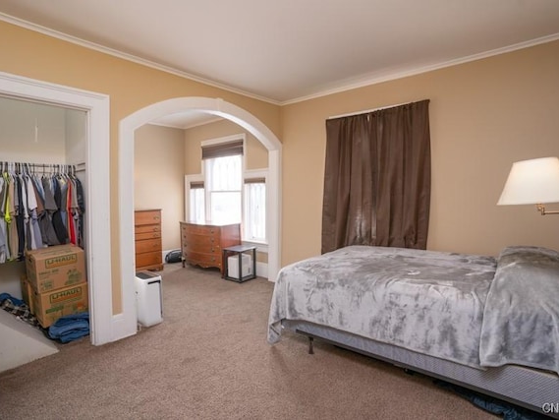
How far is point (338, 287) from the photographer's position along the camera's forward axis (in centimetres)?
236

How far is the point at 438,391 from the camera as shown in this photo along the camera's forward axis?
2105mm

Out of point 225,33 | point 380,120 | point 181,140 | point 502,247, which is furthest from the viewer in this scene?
point 181,140

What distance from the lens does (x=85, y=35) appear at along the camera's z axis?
2548 millimetres

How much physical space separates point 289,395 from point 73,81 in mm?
2977

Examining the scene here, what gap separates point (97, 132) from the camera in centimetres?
268

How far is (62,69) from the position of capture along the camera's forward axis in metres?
2.49

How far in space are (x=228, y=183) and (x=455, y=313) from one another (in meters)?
4.45

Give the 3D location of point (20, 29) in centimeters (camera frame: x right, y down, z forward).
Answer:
(-199, -138, 229)

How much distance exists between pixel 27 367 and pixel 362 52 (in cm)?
399

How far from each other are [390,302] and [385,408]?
635 mm

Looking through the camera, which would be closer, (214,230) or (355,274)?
(355,274)

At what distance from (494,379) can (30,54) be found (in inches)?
152

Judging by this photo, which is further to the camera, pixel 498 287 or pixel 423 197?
pixel 423 197

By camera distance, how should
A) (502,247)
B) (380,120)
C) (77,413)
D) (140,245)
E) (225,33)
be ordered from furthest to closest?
(140,245) → (380,120) → (502,247) → (225,33) → (77,413)

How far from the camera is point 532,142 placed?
2.95m

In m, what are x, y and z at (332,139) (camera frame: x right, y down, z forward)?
(0.69, -0.93, 4.10)

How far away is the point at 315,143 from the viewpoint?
4354 mm

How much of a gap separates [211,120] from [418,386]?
513 centimetres

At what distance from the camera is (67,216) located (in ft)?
11.4

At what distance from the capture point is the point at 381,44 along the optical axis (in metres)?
2.90

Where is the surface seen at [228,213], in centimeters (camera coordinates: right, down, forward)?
(-96, 7, 578)

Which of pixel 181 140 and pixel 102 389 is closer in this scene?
pixel 102 389
